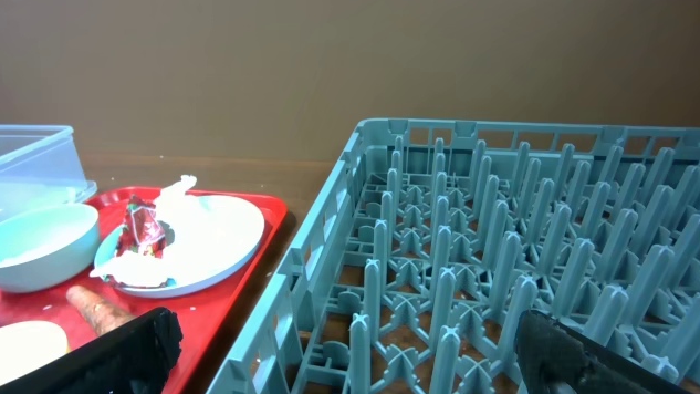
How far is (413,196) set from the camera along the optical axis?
478mm

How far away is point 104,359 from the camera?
66 millimetres

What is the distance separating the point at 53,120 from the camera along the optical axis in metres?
0.69

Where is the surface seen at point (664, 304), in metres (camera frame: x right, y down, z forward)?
(0.270, 0.093, 0.309)

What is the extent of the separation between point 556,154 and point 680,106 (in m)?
0.21

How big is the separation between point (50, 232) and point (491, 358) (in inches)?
19.94

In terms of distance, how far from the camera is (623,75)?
506 millimetres

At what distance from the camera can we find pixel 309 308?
294 mm

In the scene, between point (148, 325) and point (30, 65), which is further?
point (30, 65)

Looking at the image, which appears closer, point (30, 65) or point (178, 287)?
point (178, 287)

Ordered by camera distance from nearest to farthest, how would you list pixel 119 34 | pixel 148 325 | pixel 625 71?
pixel 148 325 < pixel 625 71 < pixel 119 34

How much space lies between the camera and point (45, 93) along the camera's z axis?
665 mm

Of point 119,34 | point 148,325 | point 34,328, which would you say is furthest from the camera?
point 119,34

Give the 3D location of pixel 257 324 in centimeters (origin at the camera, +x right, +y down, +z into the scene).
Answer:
(-5.3, 7.3, 20.4)

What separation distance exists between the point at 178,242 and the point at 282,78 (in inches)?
12.45

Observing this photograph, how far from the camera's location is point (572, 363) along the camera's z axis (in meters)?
0.07

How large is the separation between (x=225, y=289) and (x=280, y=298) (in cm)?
16.4

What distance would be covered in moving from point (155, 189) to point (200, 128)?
0.530ft

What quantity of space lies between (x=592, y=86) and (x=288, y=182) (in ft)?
1.56

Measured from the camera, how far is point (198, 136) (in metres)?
0.66

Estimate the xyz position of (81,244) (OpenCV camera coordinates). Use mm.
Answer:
(-287, 50, 377)

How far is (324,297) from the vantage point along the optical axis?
12.80 inches

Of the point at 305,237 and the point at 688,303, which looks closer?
the point at 305,237
